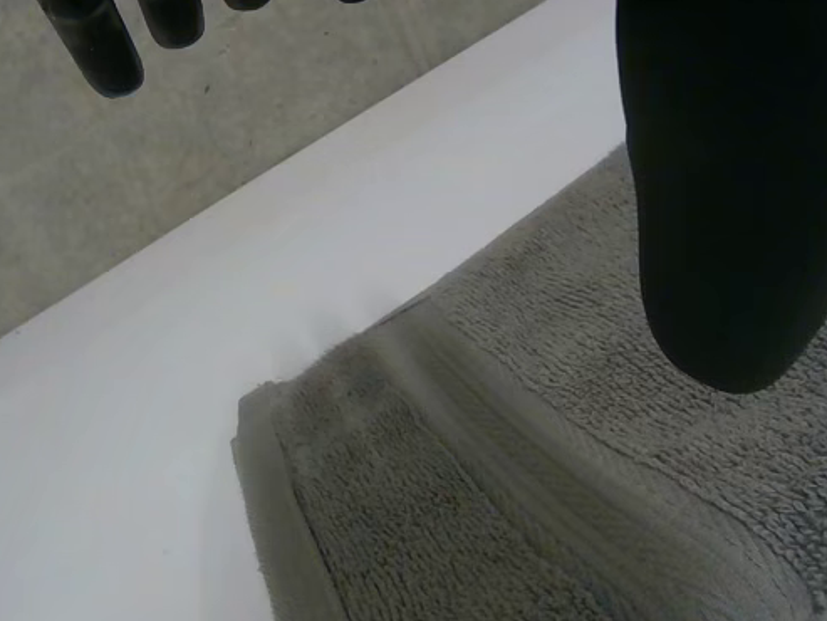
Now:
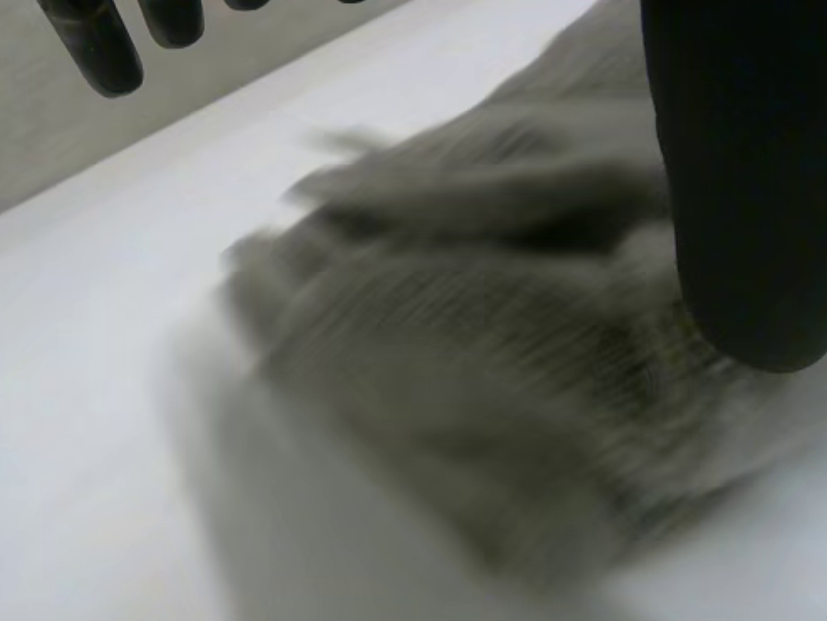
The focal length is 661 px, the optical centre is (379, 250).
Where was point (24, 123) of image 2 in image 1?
[279, 92]
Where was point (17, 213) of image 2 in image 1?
[283, 173]
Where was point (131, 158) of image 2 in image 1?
[379, 119]
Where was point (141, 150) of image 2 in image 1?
[385, 111]
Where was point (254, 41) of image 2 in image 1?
[477, 2]
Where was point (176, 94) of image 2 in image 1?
[407, 59]
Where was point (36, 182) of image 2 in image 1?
[287, 145]
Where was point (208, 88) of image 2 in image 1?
[435, 51]
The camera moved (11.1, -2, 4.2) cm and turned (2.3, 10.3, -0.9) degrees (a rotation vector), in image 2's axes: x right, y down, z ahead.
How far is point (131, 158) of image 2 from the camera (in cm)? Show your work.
In image 1: (379, 119)
Lens distortion: small
Without the rotation = (379, 119) rotated by (-2.3, -10.3, 0.9) degrees = (261, 144)
Shift in x = 261 − 131 = 130 px
Pixels from centre = 261 − 379 = -118 px
Depth = (focal length × move right − pixels from centre × move ahead) / shift = (661 × 11.1 − (-118) × 4.2) / 130 = (7337.1 − (-495.6)) / 130 = 7832.7 / 130 = 60.3 cm
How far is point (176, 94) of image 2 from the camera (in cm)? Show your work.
In image 1: (407, 59)
Lens distortion: small
Without the rotation = (407, 59) rotated by (-2.3, -10.3, 0.9) degrees = (291, 86)
Shift in x = 291 − 176 = 115 px
Pixels from centre = 291 − 379 = -88 px
Depth = (focal length × move right − pixels from centre × move ahead) / shift = (661 × 11.1 − (-88) × 4.2) / 115 = (7337.1 − (-369.6)) / 115 = 7706.7 / 115 = 67.0 cm
